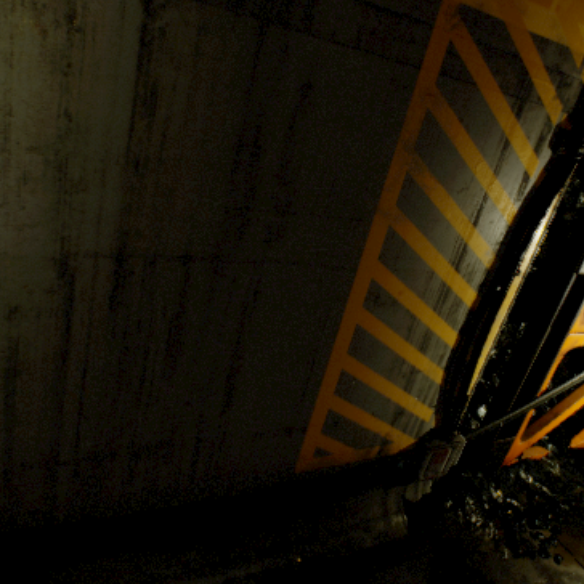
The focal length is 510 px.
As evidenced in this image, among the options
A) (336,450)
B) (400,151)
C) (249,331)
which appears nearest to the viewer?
(400,151)

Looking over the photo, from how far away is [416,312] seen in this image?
482 centimetres

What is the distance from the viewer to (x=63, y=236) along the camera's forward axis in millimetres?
3215

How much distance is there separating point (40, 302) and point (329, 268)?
2.04 metres

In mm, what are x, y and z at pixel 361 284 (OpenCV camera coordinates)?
(614, -71, 4369)

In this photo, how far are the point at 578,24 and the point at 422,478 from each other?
16.3 ft

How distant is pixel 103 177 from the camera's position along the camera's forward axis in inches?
123

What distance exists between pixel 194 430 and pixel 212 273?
149 cm

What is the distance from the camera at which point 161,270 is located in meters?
3.58

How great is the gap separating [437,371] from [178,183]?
346 centimetres

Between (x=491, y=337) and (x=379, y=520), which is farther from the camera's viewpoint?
(x=379, y=520)

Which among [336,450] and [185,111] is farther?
[336,450]

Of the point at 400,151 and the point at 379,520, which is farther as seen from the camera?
the point at 379,520

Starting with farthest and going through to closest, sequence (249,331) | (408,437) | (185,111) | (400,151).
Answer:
(408,437), (249,331), (400,151), (185,111)

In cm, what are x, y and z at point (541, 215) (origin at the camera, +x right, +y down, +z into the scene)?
(241, -74, 472)

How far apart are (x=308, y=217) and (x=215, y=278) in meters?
0.82

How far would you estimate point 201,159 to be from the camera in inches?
129

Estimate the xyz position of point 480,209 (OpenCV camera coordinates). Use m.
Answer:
(1.72, -0.75, 4.48)

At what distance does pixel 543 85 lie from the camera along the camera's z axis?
4043 millimetres

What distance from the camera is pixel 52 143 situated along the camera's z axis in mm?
2927

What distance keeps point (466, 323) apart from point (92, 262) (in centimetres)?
362

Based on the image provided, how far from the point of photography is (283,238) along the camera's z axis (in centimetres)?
382

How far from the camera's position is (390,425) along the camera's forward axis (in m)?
5.57
